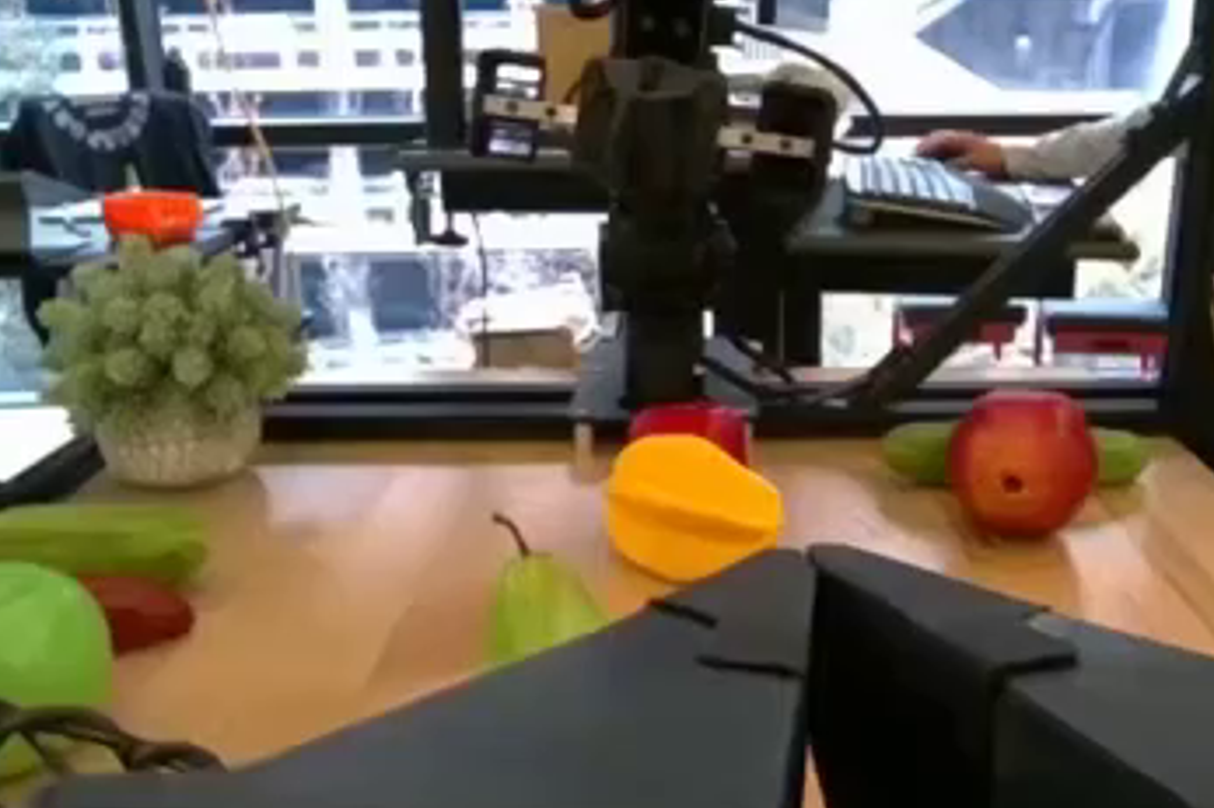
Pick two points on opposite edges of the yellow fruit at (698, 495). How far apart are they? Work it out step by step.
Actual size ≈ 7.6 cm
Opposite edges: (658, 576), (721, 451)
Apparent size = √((721 − 658)² + (576 − 451)²) = 140 px
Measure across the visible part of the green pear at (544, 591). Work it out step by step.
Actual size ≈ 3.6 cm
Opposite edges: (495, 591), (589, 591)
Apparent size = 589 − 495 = 94 px
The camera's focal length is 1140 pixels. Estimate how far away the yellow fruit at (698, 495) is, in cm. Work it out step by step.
Depth = focal length × actual size / apparent size = 1140 × 7.6 / 140 = 61.9 cm
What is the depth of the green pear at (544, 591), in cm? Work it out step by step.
Depth = focal length × actual size / apparent size = 1140 × 3.6 / 94 = 43.7 cm
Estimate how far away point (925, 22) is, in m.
2.986
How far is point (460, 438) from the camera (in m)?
0.840
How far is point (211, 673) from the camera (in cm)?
49.1
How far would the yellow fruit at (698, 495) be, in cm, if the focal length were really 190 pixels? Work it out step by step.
Depth = focal length × actual size / apparent size = 190 × 7.6 / 140 = 10.3 cm
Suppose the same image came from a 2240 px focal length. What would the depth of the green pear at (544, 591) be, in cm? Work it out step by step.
Depth = focal length × actual size / apparent size = 2240 × 3.6 / 94 = 85.8 cm
